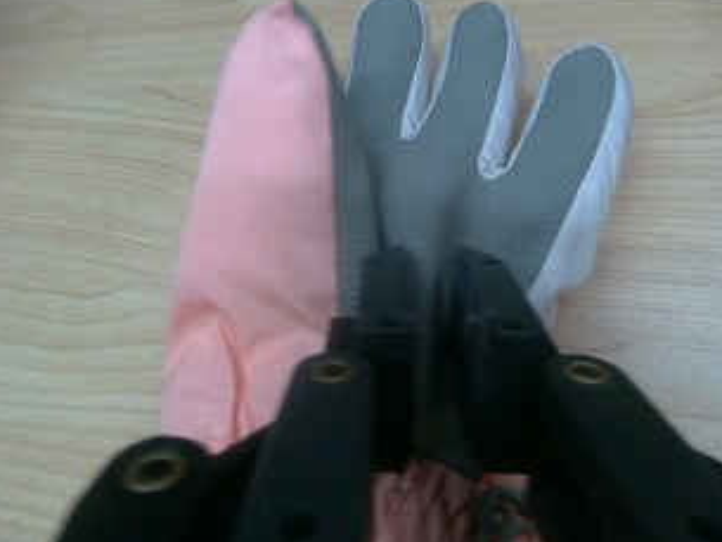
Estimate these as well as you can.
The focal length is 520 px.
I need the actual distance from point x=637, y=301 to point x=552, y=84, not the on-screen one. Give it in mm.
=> 64 millimetres
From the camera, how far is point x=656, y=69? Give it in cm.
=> 16.8 centimetres
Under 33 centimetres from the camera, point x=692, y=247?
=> Yes
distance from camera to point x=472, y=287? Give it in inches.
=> 3.4 inches
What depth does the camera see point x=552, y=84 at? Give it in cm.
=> 14.2 centimetres
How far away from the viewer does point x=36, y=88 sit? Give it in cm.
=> 24.3 centimetres
